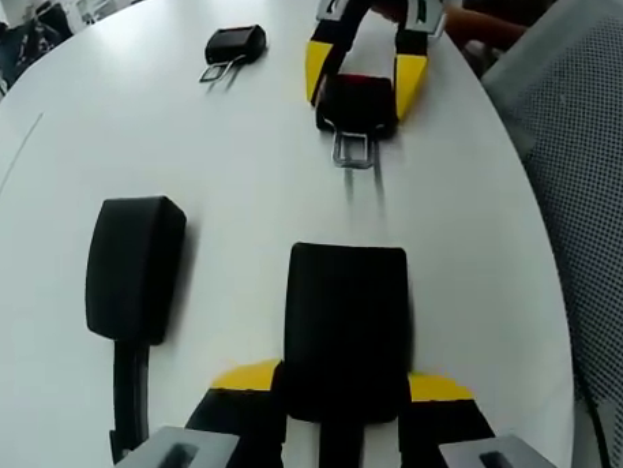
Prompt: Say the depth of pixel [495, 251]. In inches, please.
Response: 5.5

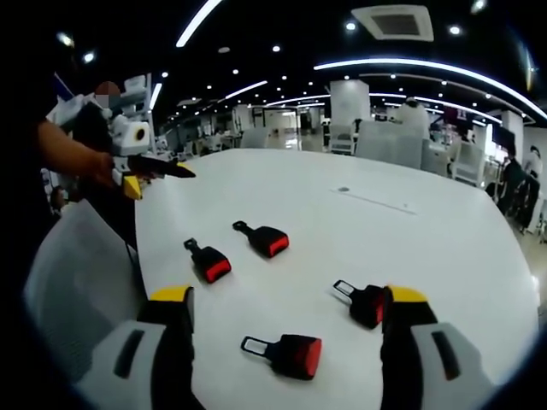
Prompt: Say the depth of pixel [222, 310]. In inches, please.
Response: 8.5

